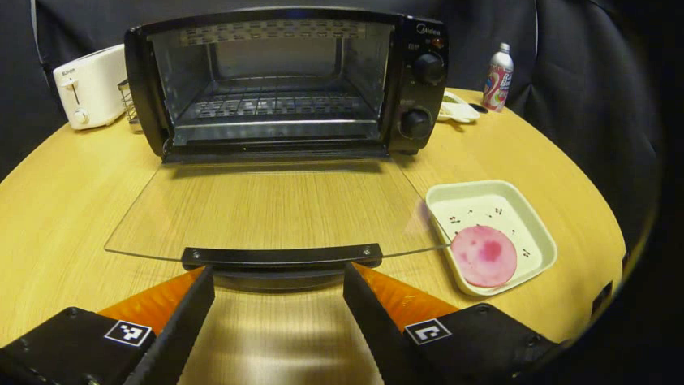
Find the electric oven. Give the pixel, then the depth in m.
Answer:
(286, 81), 0.381 m

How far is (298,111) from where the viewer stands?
28.6 cm

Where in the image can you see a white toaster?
(91, 85)

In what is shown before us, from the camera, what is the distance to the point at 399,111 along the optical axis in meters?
0.252

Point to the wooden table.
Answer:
(34, 223)

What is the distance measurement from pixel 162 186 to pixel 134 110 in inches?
8.23

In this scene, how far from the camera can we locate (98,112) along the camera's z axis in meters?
0.273

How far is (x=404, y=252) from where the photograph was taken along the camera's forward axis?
21.4 cm

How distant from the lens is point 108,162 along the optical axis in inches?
9.64

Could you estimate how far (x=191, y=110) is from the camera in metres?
0.268

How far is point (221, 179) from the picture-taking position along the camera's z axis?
0.838ft

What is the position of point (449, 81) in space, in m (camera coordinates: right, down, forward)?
(0.355, -0.369, 0.694)

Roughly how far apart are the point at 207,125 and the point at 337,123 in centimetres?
14.8

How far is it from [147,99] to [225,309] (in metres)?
0.236

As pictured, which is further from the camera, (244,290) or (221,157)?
(221,157)

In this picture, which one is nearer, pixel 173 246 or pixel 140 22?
pixel 173 246

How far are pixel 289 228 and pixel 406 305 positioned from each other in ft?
0.456

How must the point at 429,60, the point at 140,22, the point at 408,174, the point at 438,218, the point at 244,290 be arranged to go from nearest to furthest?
the point at 244,290
the point at 429,60
the point at 438,218
the point at 408,174
the point at 140,22

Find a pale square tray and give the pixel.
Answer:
(513, 213)

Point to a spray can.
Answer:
[497,79]

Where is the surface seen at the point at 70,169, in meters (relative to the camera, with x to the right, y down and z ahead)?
(-0.384, -0.023, 0.215)

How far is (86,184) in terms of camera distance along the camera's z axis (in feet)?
0.679
